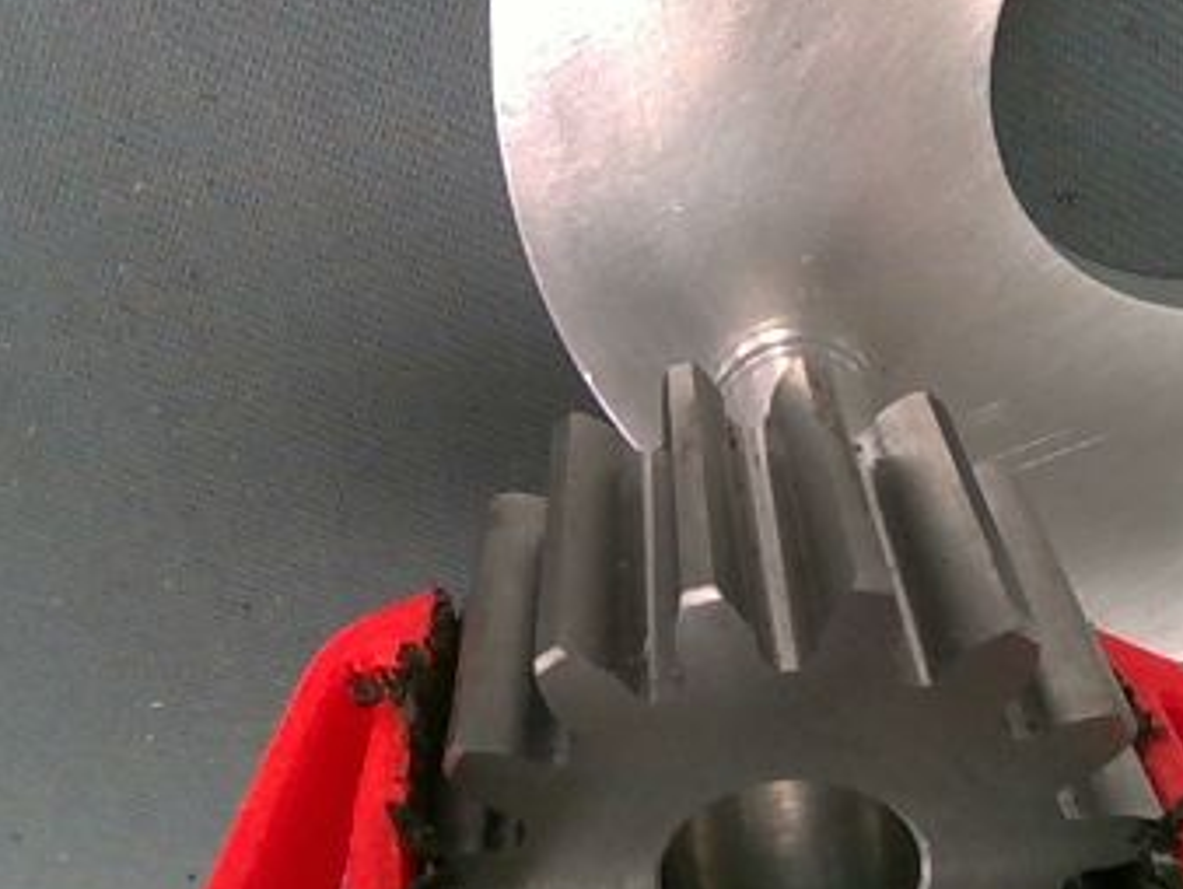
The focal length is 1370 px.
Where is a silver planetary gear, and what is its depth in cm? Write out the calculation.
Position in the image: (796, 771)
Edges: (448, 748), (1130, 722)
Size in the image = sqrt((1130 - 448)^2 + (748 - 722)^2) = 682 px
Physical size ≈ 3.6 cm
Distance = focal length * physical size / size in the image = 1370 * 3.6 / 682 = 7.2 cm
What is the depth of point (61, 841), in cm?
16.0
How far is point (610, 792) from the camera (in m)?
0.074
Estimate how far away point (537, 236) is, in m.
0.121
